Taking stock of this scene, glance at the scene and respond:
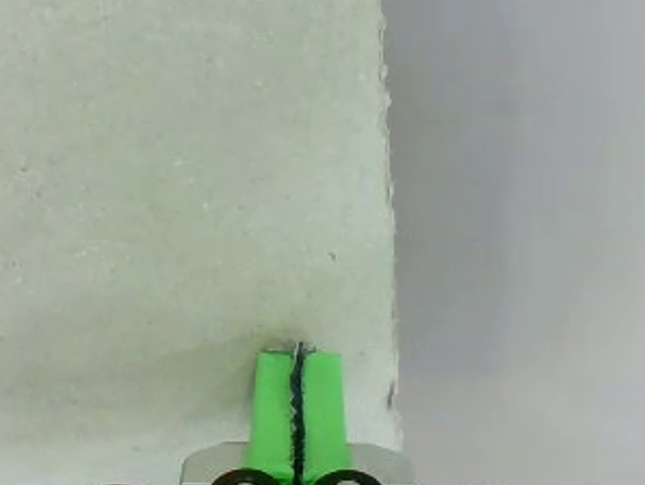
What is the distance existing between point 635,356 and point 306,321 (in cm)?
21.9

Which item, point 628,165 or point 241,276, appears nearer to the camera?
point 241,276

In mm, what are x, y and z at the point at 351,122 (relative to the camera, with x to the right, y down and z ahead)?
(4, -18, 117)

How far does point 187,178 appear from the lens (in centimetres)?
11.6

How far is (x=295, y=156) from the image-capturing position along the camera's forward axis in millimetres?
118

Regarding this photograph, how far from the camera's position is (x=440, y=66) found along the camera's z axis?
0.224m

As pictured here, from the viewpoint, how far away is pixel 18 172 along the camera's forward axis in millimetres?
109

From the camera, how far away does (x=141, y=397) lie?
0.446ft

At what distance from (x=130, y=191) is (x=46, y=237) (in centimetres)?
1.5

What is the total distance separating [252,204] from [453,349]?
18.0 centimetres

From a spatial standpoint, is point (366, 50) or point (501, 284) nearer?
point (366, 50)

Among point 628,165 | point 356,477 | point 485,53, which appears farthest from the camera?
point 628,165

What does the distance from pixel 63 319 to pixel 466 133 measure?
15.0 centimetres

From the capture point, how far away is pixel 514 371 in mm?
296

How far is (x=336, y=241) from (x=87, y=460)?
0.064m

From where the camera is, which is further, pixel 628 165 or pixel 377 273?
pixel 628 165

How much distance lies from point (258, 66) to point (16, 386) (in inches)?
2.76

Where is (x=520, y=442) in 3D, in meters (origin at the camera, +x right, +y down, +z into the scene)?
(0.085, 0.085, 0.321)

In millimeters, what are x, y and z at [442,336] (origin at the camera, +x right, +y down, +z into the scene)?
(43, 34, 279)

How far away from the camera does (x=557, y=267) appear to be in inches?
10.74

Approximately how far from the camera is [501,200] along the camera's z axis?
0.829 ft

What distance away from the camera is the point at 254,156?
0.116 metres

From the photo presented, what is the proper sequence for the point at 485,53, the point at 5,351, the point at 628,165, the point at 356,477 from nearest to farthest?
1. the point at 356,477
2. the point at 5,351
3. the point at 485,53
4. the point at 628,165
